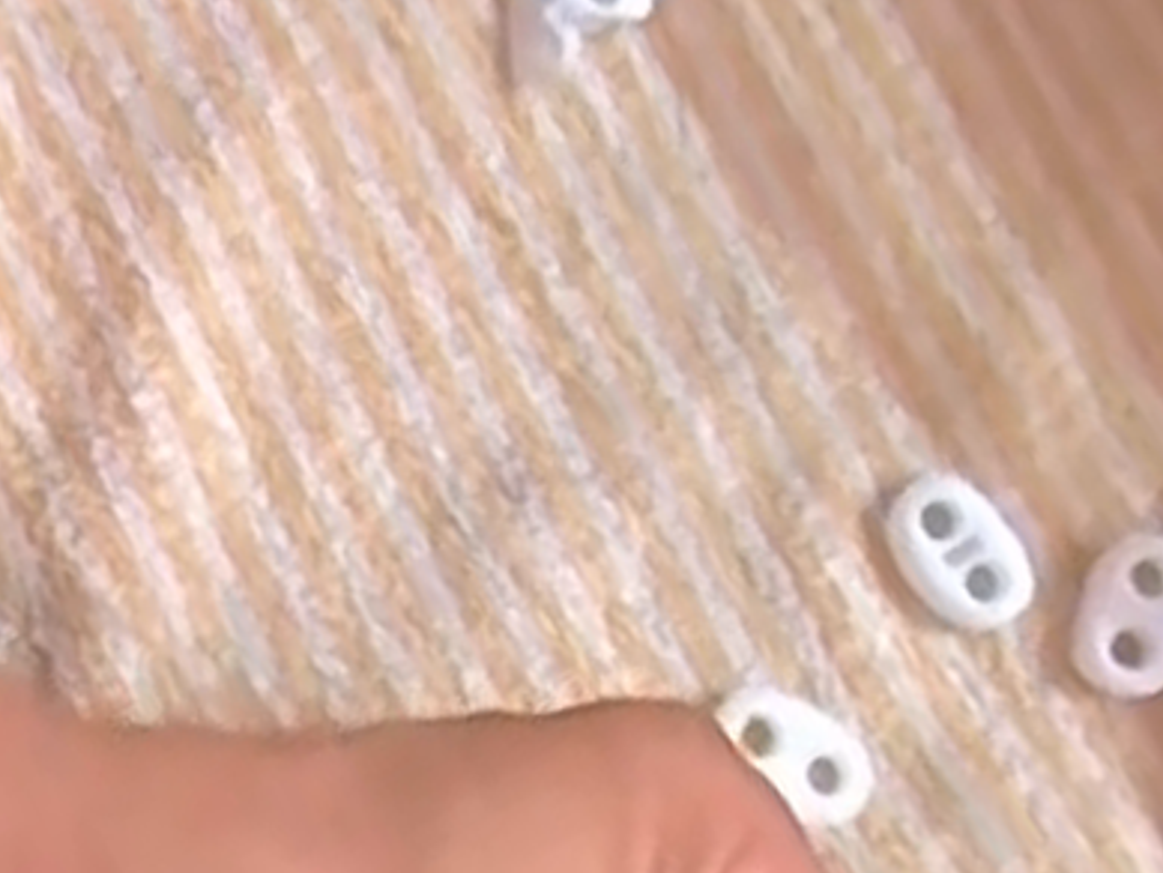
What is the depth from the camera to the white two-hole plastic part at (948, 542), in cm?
31.7
